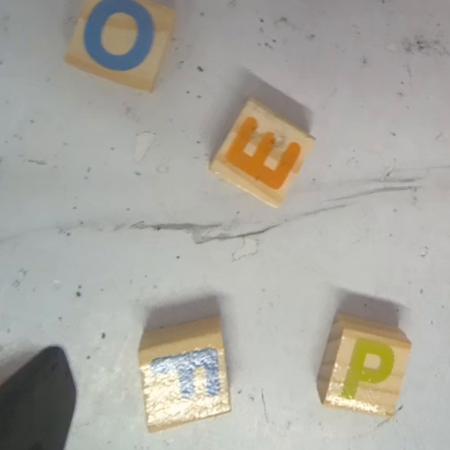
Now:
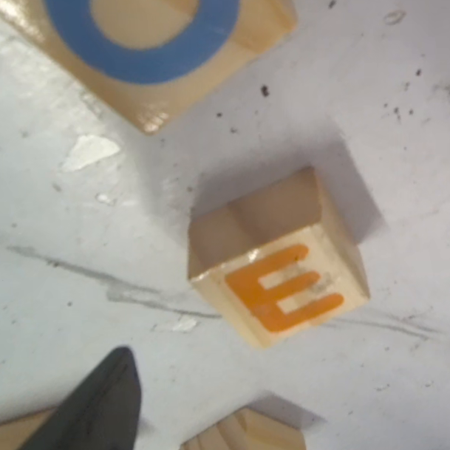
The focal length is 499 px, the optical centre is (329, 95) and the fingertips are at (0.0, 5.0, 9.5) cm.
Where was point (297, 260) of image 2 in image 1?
[255, 128]
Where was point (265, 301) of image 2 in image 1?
[258, 166]
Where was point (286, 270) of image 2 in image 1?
[253, 137]
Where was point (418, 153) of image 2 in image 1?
[295, 60]
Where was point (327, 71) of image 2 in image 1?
[221, 43]
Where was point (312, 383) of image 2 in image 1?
[367, 268]
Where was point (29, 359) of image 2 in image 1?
[173, 316]
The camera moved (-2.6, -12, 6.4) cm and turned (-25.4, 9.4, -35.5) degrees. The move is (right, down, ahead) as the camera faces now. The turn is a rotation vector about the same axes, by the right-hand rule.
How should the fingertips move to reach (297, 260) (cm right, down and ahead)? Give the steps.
Match in image 1: (255, 128)
Lens distortion: small
Without the rotation = (255, 128) rotated by (25.4, -9.4, 35.5) degrees = (229, -177)
Shift in y = -177 - 260 = -437 px
Pixels from centre = -177 - 95 = -272 px
Depth = (focal length * move down - pixels from centre * move ahead) / shift = (499 * (-12) - (-272) * 6.4) / (-437) = (-5988 - (-1740.8)) / (-437) = -4247.2 / (-437) = 9.7 cm
Right of the camera ~ -0.6 cm
Down from the camera ~ 3.0 cm
From the fingertips = (right, down, depth) - fingertips = (-0.6, 3.0, 9.7) - (0.0, 5.0, 9.5) = (-0.6, -2.0, 0.2) cm
Would closing now pinch that exact spot? maybe
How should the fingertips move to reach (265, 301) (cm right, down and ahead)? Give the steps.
Match in image 1: (258, 166)
Lens distortion: small
Without the rotation = (258, 166) rotated by (25.4, -9.4, 35.5) degrees = (210, -137)
Shift in y = -137 - 301 = -438 px
Pixels from centre = -137 - 95 = -232 px
Depth = (focal length * move down - pixels from centre * move ahead) / shift = (499 * (-12) - (-232) * 6.4) / (-438) = (-5988 - (-1484.8)) / (-438) = -4503.2 / (-438) = 10.3 cm
Right of the camera ~ -1.3 cm
Down from the camera ~ 4.0 cm
From the fingertips = (right, down, depth) - fingertips = (-1.3, 4.0, 10.3) - (0.0, 5.0, 9.5) = (-1.3, -1.0, 0.8) cm
Would closing now pinch that exact spot? maybe
